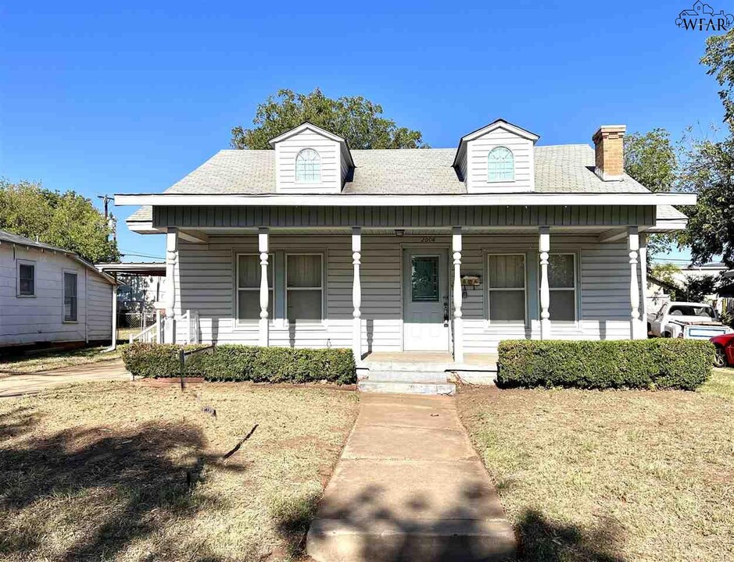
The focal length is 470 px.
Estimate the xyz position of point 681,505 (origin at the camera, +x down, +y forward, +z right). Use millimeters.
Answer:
(1617, 3396, 2261)

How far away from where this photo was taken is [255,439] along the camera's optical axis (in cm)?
497

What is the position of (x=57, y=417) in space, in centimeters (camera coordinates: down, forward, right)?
(168, 582, -382)

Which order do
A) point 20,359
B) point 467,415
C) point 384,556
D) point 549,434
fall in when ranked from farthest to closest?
point 20,359 → point 467,415 → point 549,434 → point 384,556

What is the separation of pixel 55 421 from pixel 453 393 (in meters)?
5.64

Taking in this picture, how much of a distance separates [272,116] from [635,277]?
2212 centimetres

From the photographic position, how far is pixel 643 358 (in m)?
7.64

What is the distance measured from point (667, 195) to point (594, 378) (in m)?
3.55

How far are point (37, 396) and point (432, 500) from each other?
647cm

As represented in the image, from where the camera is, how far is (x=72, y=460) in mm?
4309

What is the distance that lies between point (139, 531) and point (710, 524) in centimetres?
374

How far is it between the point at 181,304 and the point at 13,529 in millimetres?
7765

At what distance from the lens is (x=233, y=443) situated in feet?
15.7

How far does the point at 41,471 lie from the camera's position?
4.04m

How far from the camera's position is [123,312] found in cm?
2614

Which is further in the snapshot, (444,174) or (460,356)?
(444,174)

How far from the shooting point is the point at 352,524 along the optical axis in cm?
311

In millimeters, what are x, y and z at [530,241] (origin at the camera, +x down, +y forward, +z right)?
(-868, 10375, 3590)

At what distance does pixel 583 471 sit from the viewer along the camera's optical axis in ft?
13.3

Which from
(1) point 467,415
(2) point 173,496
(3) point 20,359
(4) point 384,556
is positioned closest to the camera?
(4) point 384,556

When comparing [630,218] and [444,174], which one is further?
[444,174]

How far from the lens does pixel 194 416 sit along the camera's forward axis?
5840 millimetres

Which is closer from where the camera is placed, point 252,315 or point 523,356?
point 523,356
